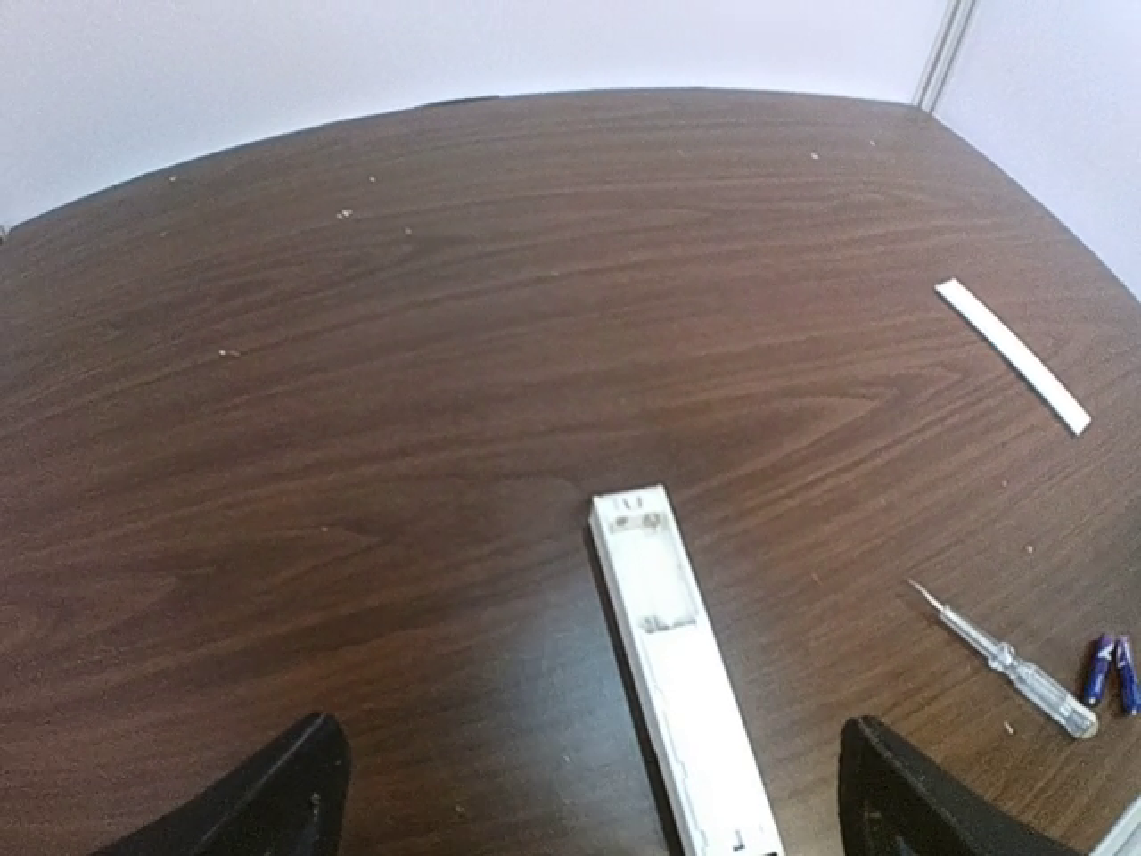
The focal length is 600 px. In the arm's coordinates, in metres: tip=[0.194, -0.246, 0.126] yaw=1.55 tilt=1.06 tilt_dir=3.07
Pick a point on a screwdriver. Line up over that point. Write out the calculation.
Screwdriver: at (1002, 660)
Going straight down, the gripper lands at: (560, 794)
Offset right in the picture ≈ 0.207 m
Offset up in the picture ≈ 0.040 m
Picture right, in the arm's axes = (cos(yaw), sin(yaw)) = (cos(1.55), sin(1.55)) = (0.021, 1.000)
Picture up, in the arm's axes = (-sin(yaw), cos(yaw)) = (-1.000, 0.021)
Move = offset right × picture right + offset up × picture up = 0.207 × (0.021, 1.000) + 0.040 × (-1.000, 0.021) = (-0.036, 0.208) m
Goal = tip + move = (0.194, -0.246) + (-0.036, 0.208) = (0.158, -0.038) m
Length of the move = √((-0.036)² + 0.208²) = 0.211 m
Lined up before the move (within 0.02 m)? 0.211 ≥ 0.02, so no
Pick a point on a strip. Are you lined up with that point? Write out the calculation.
Strip: at (1013, 353)
Going straight down, the gripper lands at: (560, 794)
Offset right in the picture ≈ 0.314 m
Offset up in the picture ≈ 0.251 m
Picture right, in the arm's axes = (cos(yaw), sin(yaw)) = (cos(1.55), sin(1.55)) = (0.021, 1.000)
Picture up, in the arm's axes = (-sin(yaw), cos(yaw)) = (-1.000, 0.021)
Move = offset right × picture right + offset up × picture up = 0.314 × (0.021, 1.000) + 0.251 × (-1.000, 0.021) = (-0.244, 0.319) m
Goal = tip + move = (0.194, -0.246) + (-0.244, 0.319) = (-0.050, 0.073) m
Length of the move = √((-0.244)² + 0.319²) = 0.402 m
Lined up (within 0.02 m)? 0.402 ≥ 0.02, so no
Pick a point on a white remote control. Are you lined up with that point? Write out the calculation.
White remote control: at (687, 669)
Going straight down, the gripper lands at: (560, 794)
Offset right in the picture ≈ 0.043 m
Offset up in the picture ≈ 0.042 m
Picture right, in the arm's axes = (cos(yaw), sin(yaw)) = (cos(1.55), sin(1.55)) = (0.021, 1.000)
Picture up, in the arm's axes = (-sin(yaw), cos(yaw)) = (-1.000, 0.021)
Move = offset right × picture right + offset up × picture up = 0.043 × (0.021, 1.000) + 0.042 × (-1.000, 0.021) = (-0.041, 0.044) m
Goal = tip + move = (0.194, -0.246) + (-0.041, 0.044) = (0.153, -0.202) m
Length of the move = √((-0.041)² + 0.044²) = 0.060 m
Lined up (within 0.02 m)? 0.060 ≥ 0.02, so no
